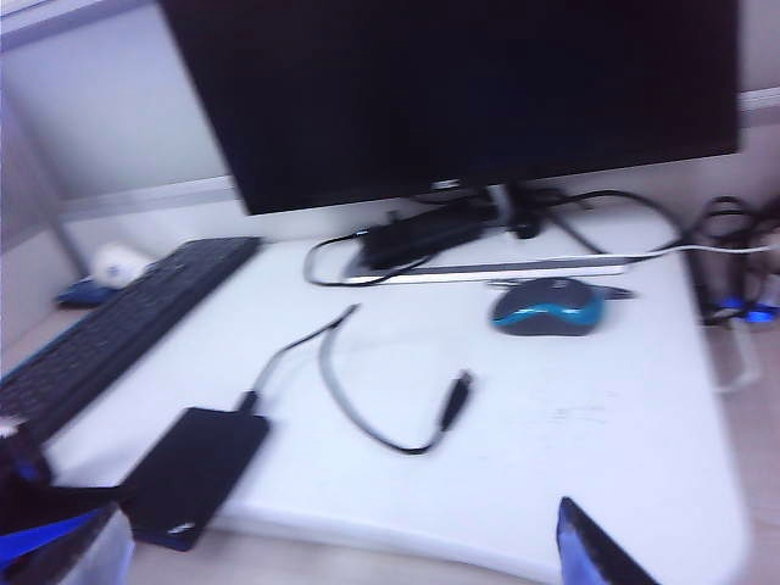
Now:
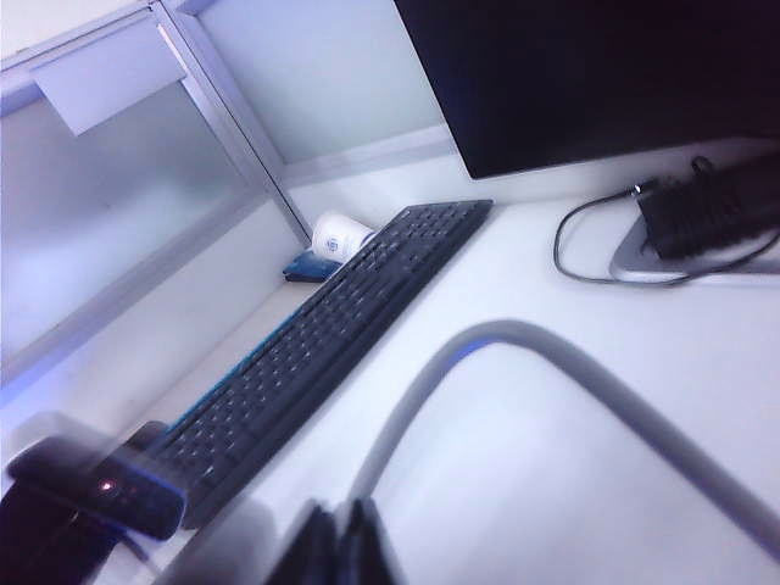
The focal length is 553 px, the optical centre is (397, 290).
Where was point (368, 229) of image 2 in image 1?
[150, 258]
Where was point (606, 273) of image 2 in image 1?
[338, 279]
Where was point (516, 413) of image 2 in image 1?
[274, 360]
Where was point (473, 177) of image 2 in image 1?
[249, 215]
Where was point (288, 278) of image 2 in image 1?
[62, 304]
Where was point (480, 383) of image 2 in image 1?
[250, 348]
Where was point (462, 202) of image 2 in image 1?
[237, 238]
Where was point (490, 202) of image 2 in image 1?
[260, 239]
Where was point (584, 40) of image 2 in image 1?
[320, 128]
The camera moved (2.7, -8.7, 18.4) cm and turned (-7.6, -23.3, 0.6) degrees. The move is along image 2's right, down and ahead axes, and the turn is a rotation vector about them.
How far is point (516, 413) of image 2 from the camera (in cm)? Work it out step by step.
Match in image 1: (274, 360)
Lens distortion: small
Corrected for the turn = (274, 360) rotated by (7.6, 23.3, -0.6) degrees = (503, 285)
Shift in y = 285 − 413 = -128 px
Pixels from centre = 285 − 290 = -5 px
Depth = (focal length × move down − pixels from centre × move ahead) ÷ shift = (553 × (-8.7) − (-5) × 18.4) ÷ (-128) = (-4811.1 − (-92)) ÷ (-128) = -4719.1 ÷ (-128) = 36.9 cm
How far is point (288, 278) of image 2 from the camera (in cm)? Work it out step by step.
Match in image 1: (62, 304)
Lens distortion: small
Corrected for the turn = (62, 304) rotated by (7.6, 23.3, -0.6) degrees = (319, 235)
Shift in y = 235 − 278 = -43 px
Pixels from centre = 235 − 290 = -55 px
Depth = (focal length × move down − pixels from centre × move ahead) ÷ shift = (553 × (-8.7) − (-55) × 18.4) ÷ (-43) = (-4811.1 − (-1012)) ÷ (-43) = -3799.1 ÷ (-43) = 88.4 cm
